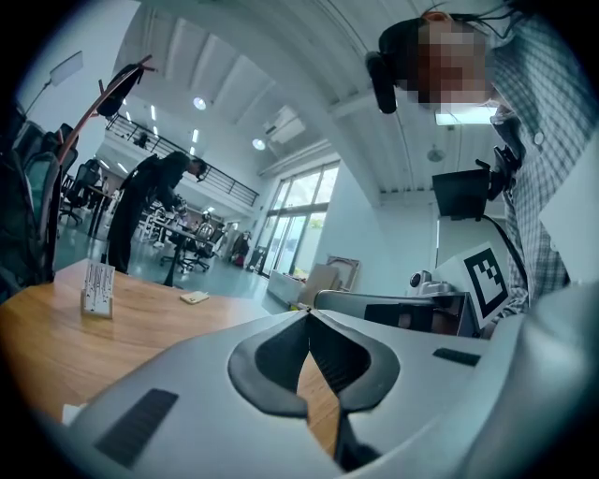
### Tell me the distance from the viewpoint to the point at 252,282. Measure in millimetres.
3365mm

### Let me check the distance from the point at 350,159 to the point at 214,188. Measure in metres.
5.200m

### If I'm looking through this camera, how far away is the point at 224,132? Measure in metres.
4.230m

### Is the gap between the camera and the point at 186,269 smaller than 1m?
No

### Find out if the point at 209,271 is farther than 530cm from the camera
No

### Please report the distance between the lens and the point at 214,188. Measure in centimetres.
482.3cm

